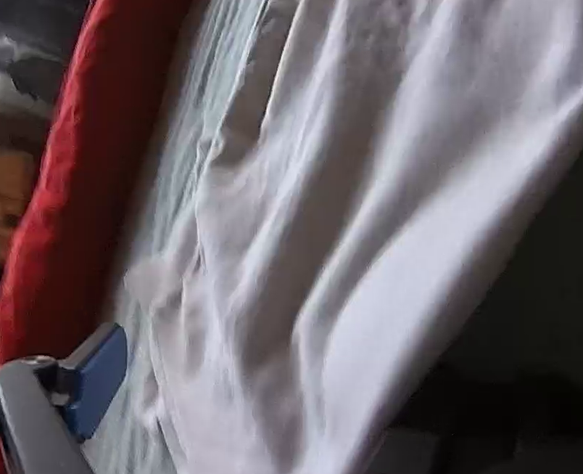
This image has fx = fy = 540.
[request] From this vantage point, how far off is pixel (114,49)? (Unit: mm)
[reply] 555
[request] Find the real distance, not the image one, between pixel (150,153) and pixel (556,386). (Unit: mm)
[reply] 489
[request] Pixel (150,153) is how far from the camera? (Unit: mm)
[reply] 525
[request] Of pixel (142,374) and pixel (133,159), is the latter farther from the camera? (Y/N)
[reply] Y.
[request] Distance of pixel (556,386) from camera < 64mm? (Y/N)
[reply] N.
